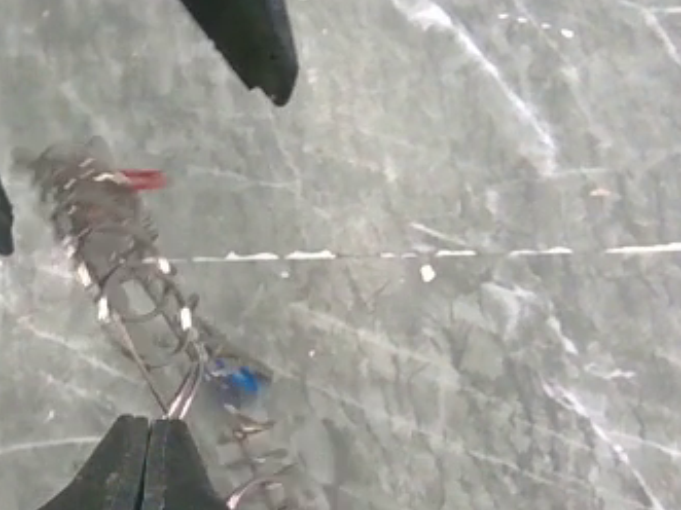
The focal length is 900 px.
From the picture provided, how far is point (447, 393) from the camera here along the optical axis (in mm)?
387

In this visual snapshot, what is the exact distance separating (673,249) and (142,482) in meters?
0.344

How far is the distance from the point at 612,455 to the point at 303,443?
126mm

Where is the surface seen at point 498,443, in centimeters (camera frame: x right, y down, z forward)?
(6.4, 7.9, 38.3)

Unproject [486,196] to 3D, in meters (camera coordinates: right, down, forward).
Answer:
(0.061, -0.025, 0.411)

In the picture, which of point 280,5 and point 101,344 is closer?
point 280,5

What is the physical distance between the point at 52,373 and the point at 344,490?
0.136 metres

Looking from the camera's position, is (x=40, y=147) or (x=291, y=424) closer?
(x=291, y=424)

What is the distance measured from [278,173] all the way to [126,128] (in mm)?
74

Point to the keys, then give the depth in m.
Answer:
[239,383], 0.381 m

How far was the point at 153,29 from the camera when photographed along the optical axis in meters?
0.423

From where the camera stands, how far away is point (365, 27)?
16.87 inches

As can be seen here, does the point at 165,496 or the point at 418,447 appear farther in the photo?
the point at 418,447

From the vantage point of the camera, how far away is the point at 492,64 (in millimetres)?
427

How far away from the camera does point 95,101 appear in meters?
0.412

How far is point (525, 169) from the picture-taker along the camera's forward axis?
415mm

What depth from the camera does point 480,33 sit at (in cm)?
43.1

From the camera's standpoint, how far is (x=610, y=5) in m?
0.438
